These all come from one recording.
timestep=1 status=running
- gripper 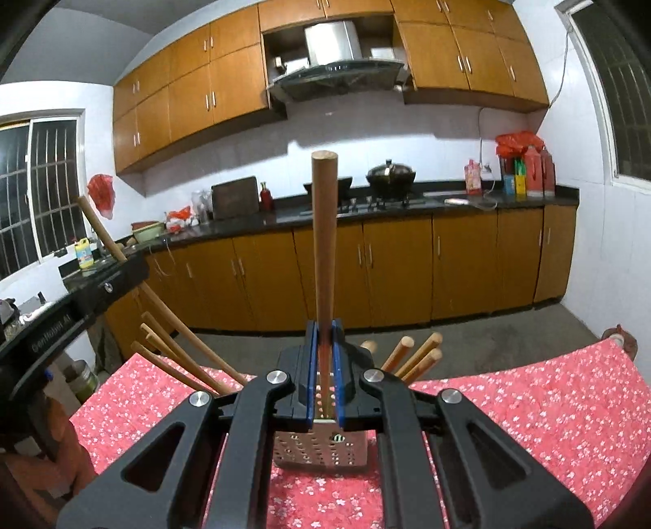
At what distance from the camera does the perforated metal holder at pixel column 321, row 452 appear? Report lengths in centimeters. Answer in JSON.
{"value_cm": 22}
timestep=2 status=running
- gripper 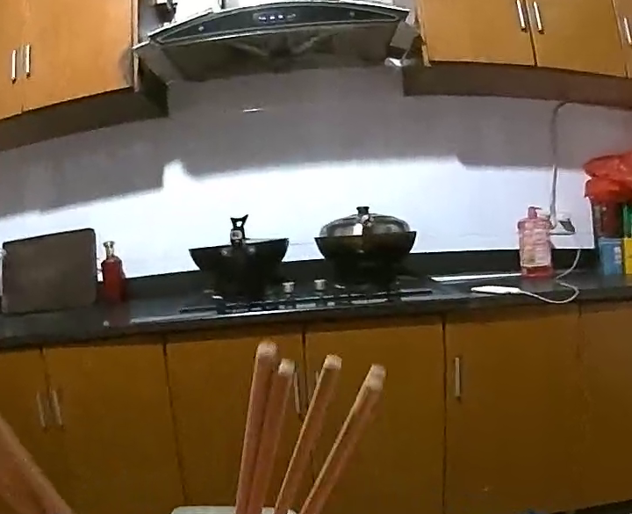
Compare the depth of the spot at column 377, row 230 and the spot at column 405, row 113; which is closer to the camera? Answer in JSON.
{"value": "spot at column 377, row 230"}
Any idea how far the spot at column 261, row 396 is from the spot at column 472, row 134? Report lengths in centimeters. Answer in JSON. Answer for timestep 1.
{"value_cm": 208}
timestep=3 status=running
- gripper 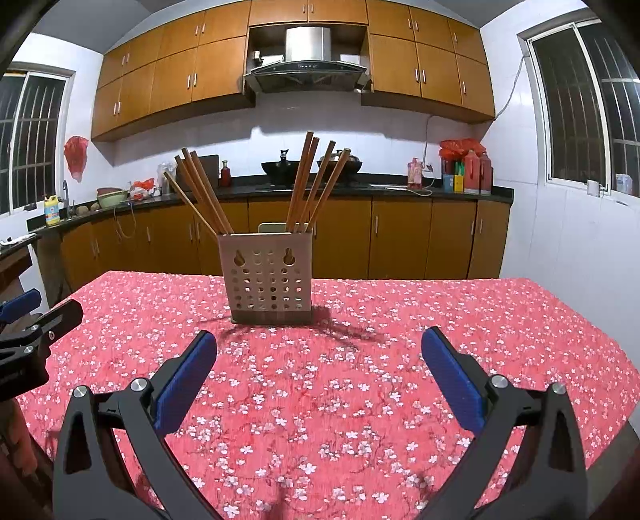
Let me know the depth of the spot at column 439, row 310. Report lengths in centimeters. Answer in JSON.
{"value_cm": 40}
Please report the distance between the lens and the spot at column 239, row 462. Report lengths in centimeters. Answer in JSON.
{"value_cm": 15}
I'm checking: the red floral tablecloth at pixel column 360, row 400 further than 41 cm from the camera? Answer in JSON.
{"value": false}
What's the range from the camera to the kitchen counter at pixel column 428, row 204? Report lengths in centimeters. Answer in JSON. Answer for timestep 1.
{"value_cm": 126}
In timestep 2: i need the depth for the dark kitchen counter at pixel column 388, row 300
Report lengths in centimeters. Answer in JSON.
{"value_cm": 144}
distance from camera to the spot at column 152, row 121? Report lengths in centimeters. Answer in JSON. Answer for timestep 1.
{"value_cm": 140}
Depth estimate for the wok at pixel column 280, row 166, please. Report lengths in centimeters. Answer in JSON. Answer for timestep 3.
{"value_cm": 151}
